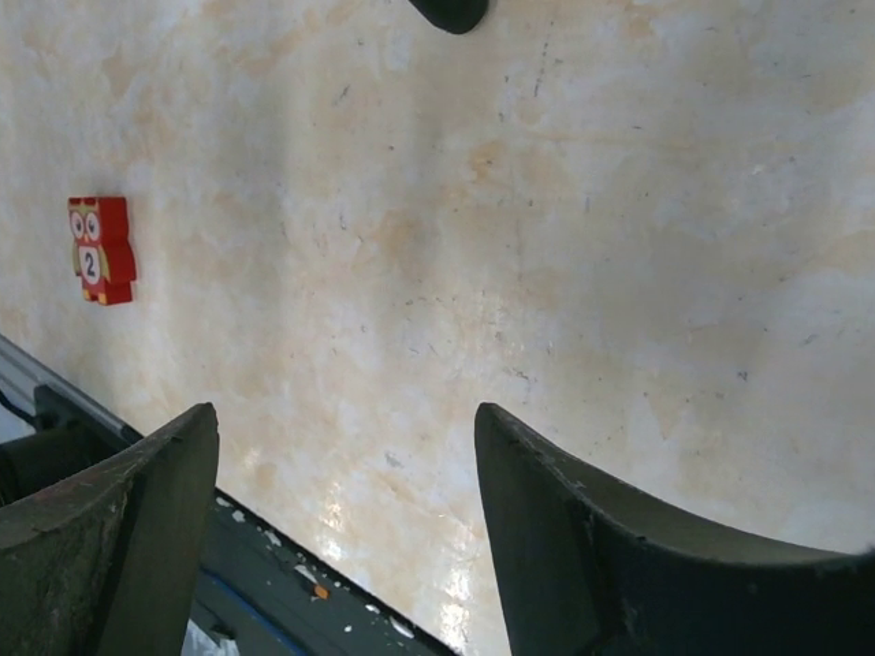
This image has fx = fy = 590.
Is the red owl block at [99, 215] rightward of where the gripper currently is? No.
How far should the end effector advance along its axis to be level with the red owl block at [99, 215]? 21.6 centimeters.
